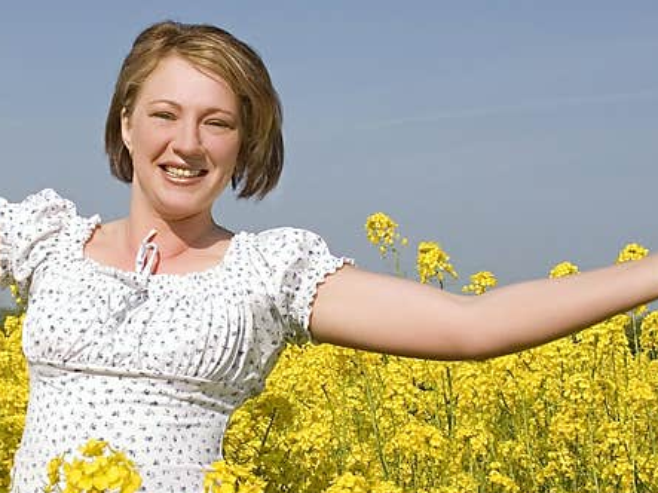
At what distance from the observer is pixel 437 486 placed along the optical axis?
16.7 ft

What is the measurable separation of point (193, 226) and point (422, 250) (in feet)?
10.8

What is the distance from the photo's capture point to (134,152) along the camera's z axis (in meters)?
3.64

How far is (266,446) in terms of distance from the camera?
4.84 meters

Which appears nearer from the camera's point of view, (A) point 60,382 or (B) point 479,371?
(A) point 60,382

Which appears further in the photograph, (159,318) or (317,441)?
(317,441)

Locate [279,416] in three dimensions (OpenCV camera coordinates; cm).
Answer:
(-17, 59, 480)

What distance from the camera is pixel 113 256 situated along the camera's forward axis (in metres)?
3.65

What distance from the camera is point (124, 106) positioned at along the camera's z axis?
3.77 metres

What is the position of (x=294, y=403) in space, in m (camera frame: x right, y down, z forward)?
(-0.16, 0.74, 6.52)

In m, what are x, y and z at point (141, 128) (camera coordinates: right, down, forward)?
(-0.49, -0.31, 3.57)

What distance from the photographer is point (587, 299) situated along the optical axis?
3153mm

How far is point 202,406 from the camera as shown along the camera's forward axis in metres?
3.45

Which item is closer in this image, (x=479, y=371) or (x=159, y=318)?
(x=159, y=318)

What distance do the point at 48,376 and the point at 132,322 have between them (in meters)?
0.27

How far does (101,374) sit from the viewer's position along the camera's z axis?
337 centimetres

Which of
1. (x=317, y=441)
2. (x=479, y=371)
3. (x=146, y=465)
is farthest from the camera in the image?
(x=479, y=371)

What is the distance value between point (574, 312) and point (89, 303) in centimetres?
116

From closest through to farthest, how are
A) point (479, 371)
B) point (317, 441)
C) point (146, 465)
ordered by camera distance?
point (146, 465), point (317, 441), point (479, 371)

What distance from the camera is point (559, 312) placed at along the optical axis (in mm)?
3199

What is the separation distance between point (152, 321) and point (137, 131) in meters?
0.53

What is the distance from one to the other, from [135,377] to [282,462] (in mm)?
1397

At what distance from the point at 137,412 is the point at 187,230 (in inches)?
22.2
